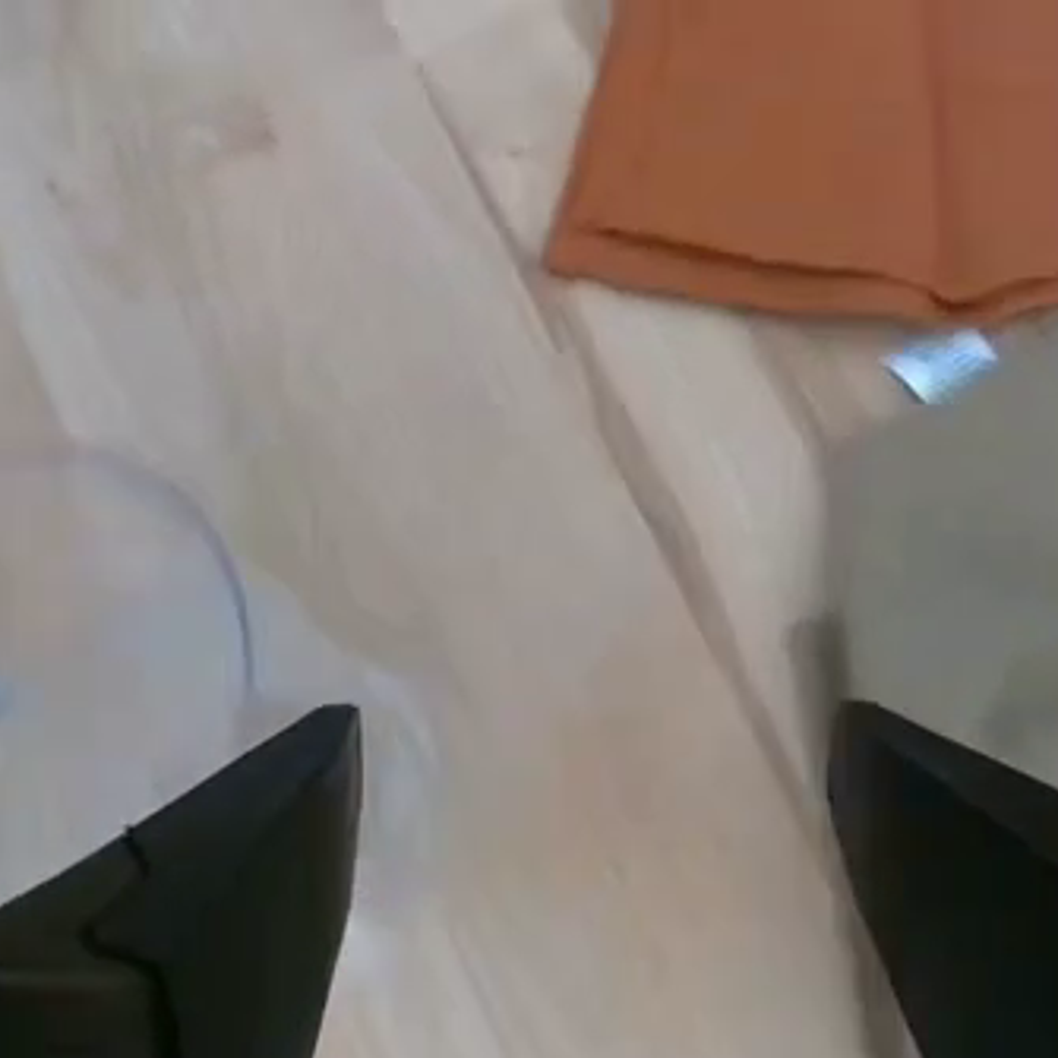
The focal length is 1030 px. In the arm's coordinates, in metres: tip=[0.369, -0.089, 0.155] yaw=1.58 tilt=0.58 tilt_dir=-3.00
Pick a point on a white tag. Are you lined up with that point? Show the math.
White tag: pixel (936, 364)
Where the gripper would land: (600, 791)
Offset right in the image ≈ 0.093 m
Offset up in the image ≈ 0.112 m
Image right, in the arm's axes = (cos(yaw), sin(yaw)) = (cos(1.58), sin(1.58)) = (-0.009, 1.000)
Image up, in the arm's axes = (-sin(yaw), cos(yaw)) = (-1.000, -0.009)
Move = offset right × image right + offset up × image up = 0.093 × (-0.009, 1.000) + 0.112 × (-1.000, -0.009) = (-0.113, 0.092) m
New position = tip + move = (0.369, -0.089) + (-0.113, 0.092) = (0.256, 0.003) m
Distance to move = √((-0.113)² + 0.092²) = 0.146 m
Lined up (within 0.02 m)? 0.146 ≥ 0.02, so no
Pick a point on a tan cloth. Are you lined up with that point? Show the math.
Tan cloth: pixel (917, 159)
Where the gripper would land: (600, 791)
Offset right in the image ≈ 0.089 m
Offset up in the image ≈ 0.165 m
Image right, in the arm's axes = (cos(yaw), sin(yaw)) = (cos(1.58), sin(1.58)) = (-0.009, 1.000)
Image up, in the arm's axes = (-sin(yaw), cos(yaw)) = (-1.000, -0.009)
Move = offset right × image right + offset up × image up = 0.089 × (-0.009, 1.000) + 0.165 × (-1.000, -0.009) = (-0.166, 0.088) m
New position = tip + move = (0.369, -0.089) + (-0.166, 0.088) = (0.203, -0.001) m
Distance to move = √((-0.166)² + 0.088²) = 0.188 m
Lined up (within 0.02 m)? 0.188 ≥ 0.02, so no
